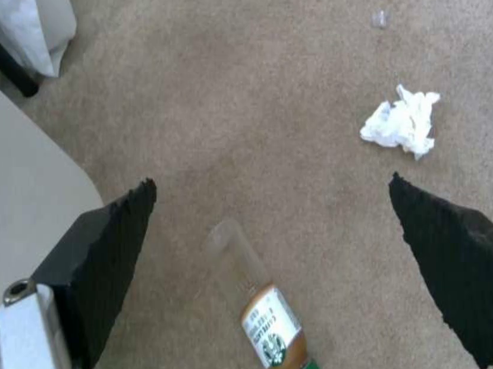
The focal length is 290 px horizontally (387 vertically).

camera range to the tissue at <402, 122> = 15 inches
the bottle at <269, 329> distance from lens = 12 inches
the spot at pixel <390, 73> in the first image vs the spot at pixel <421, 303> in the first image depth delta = 4 inches
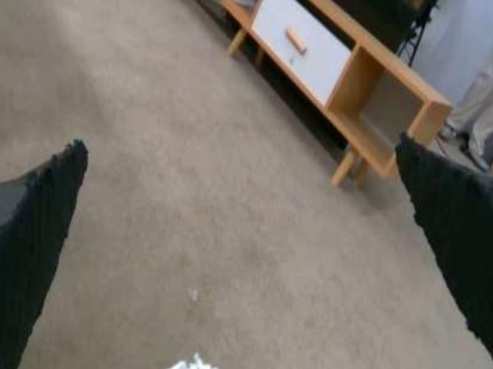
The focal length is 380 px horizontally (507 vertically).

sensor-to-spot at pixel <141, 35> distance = 57 inches
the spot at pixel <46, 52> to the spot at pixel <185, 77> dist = 20 inches
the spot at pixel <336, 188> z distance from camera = 59 inches
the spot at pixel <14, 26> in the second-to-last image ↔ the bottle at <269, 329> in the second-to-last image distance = 20 inches
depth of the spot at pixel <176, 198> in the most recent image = 37 inches
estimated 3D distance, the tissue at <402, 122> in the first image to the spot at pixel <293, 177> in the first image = 6 inches
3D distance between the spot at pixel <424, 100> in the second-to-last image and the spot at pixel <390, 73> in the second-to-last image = 3 inches
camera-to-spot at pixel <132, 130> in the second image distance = 40 inches
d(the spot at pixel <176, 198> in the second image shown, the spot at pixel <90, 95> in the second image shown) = 13 inches
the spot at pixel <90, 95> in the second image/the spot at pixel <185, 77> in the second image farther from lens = the spot at pixel <185, 77> in the second image
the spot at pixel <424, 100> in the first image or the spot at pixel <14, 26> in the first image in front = the spot at pixel <424, 100> in the first image
